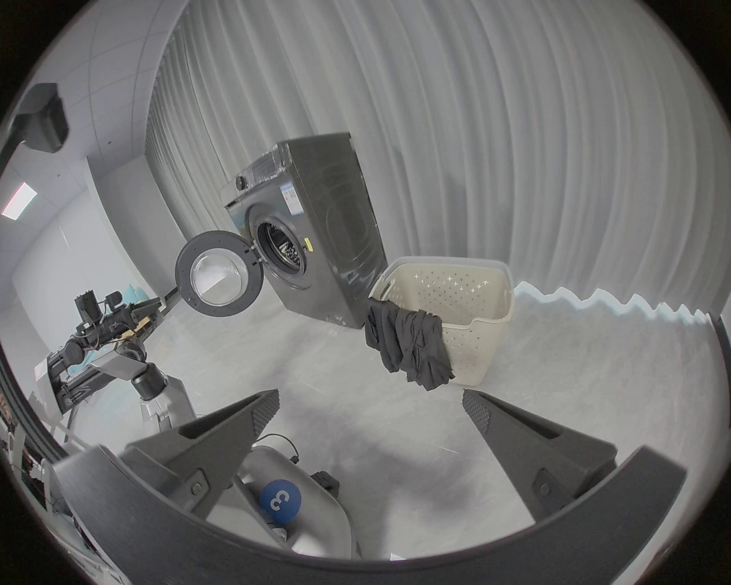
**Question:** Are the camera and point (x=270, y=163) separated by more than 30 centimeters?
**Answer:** Yes.

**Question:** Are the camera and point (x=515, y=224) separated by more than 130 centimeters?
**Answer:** No.

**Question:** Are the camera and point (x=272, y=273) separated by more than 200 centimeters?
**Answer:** No.

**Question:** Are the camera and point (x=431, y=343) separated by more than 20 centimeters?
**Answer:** Yes.

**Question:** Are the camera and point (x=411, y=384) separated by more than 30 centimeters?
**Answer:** Yes.

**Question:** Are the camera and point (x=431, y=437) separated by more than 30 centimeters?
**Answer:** Yes.

